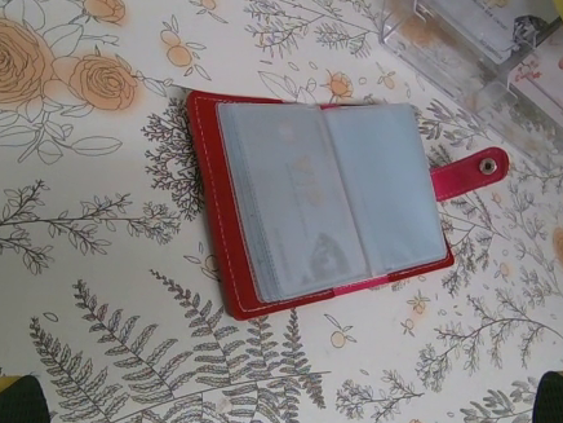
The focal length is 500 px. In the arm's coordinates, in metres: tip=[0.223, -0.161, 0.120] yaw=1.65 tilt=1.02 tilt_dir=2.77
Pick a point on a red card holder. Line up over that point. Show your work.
Red card holder: at (479, 170)
Going straight down, the gripper lands at: (111, 416)
Gap right in the image: about 0.198 m
Gap up in the image: about 0.142 m
Image right, in the arm's axes = (cos(yaw), sin(yaw)) = (cos(1.65), sin(1.65)) = (-0.079, 0.997)
Image up, in the arm's axes = (-sin(yaw), cos(yaw)) = (-0.997, -0.079)
Move = gap right * image right + gap up * image up = 0.198 * (-0.079, 0.997) + 0.142 * (-0.997, -0.079) = (-0.157, 0.186) m
Goal = tip + move = (0.223, -0.161) + (-0.157, 0.186) = (0.066, 0.025) m
Length of the move = sqrt((-0.157)^2 + 0.186^2) = 0.243 m
Lined up before moving (within 0.02 m)? 0.243 >= 0.02, so no
